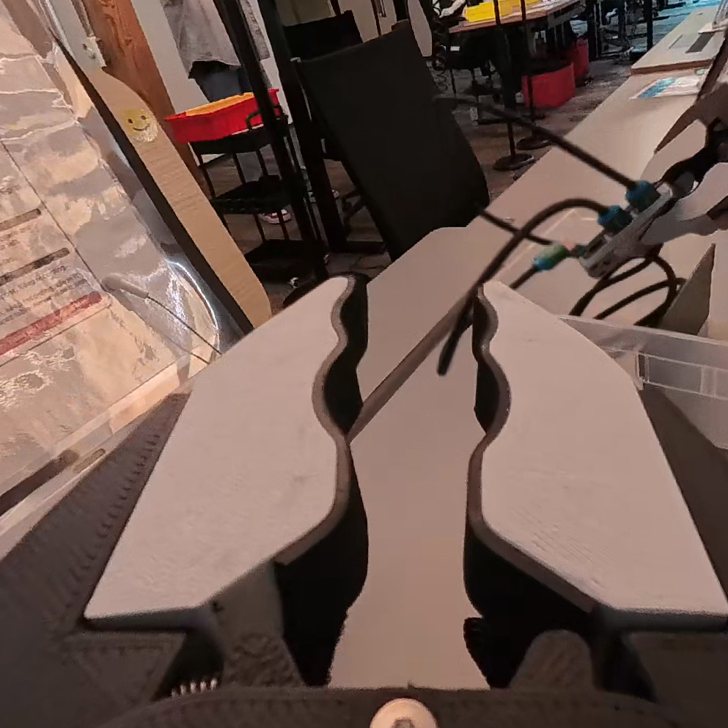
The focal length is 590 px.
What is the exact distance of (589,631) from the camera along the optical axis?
2.47 inches

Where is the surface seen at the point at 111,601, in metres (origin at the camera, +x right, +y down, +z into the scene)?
(-0.027, 0.025, 0.069)

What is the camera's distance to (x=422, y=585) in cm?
39.7

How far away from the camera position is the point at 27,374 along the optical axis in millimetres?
352

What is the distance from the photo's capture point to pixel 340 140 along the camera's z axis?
979 mm

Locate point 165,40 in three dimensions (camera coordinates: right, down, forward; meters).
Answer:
(-1.585, -2.635, 4.817)

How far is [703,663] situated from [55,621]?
0.219 ft

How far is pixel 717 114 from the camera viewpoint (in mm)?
412

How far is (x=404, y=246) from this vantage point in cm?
104.8

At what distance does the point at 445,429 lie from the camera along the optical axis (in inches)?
20.51

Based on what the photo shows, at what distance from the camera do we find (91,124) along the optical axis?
1.288 feet

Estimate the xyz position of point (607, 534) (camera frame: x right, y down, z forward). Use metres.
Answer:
(0.030, 0.020, 0.070)

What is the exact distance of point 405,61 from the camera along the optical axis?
46.20 inches
